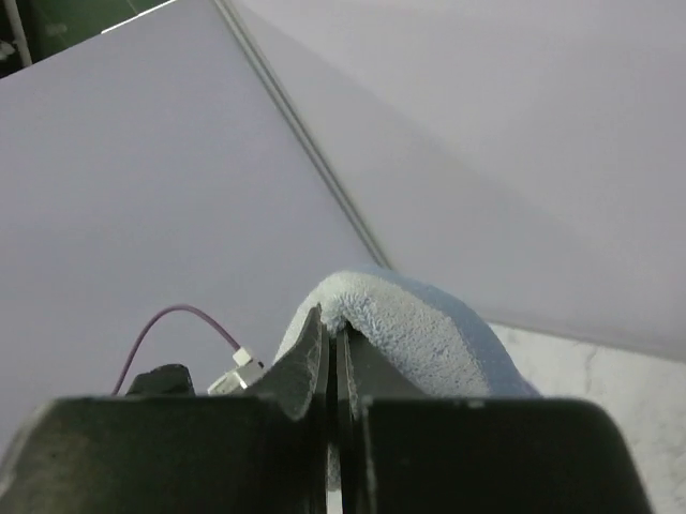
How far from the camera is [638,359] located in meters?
0.646

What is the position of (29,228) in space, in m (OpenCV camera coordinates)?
(-0.563, -0.053, 0.749)

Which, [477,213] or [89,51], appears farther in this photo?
[89,51]

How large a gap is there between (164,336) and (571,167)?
79.0cm

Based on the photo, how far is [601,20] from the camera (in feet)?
1.197

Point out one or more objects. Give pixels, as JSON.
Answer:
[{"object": "towel", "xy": [429, 332]}]

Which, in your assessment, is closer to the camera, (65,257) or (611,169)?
(611,169)

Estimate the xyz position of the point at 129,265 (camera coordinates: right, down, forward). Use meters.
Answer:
(-0.420, 0.014, 0.825)

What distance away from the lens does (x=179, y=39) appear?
2.751ft

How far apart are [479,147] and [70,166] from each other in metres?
0.722

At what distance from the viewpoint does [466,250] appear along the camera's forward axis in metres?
0.779

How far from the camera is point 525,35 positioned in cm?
42.4

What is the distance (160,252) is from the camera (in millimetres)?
852

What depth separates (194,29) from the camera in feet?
2.787

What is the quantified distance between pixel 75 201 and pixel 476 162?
2.348ft

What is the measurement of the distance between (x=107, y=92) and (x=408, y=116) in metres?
0.577

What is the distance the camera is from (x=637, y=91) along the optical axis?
0.382 m

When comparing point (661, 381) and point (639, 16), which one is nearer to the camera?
point (639, 16)
